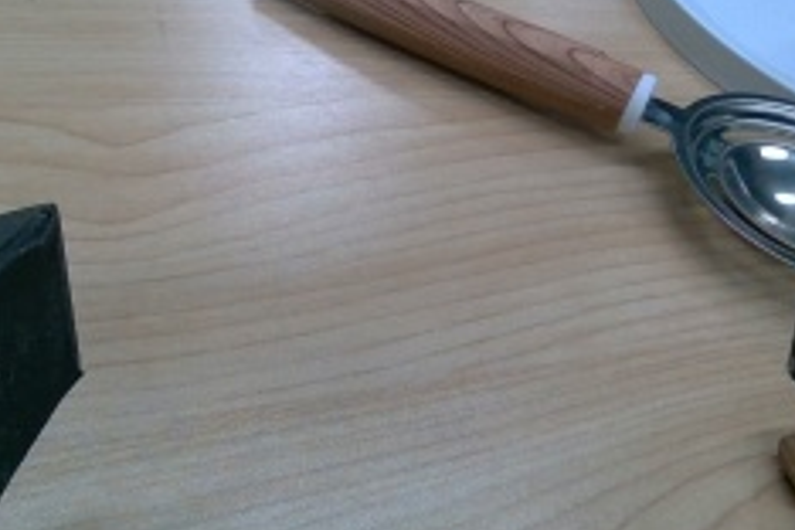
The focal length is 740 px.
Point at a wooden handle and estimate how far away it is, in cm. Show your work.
Pixel: (524, 59)
Endpoints: (441, 62), (465, 2)
Size in the image = √((465 − 441)² + (62 − 2)²) = 65 px
Physical size ≈ 1.8 cm
Distance from the camera = focal length × physical size ÷ size in the image = 740 × 1.8 ÷ 65 = 20.5 cm
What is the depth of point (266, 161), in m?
0.177
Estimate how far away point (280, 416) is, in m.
0.131
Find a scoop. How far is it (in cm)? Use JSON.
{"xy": [779, 161], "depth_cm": 19.2}
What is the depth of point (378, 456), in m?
0.129
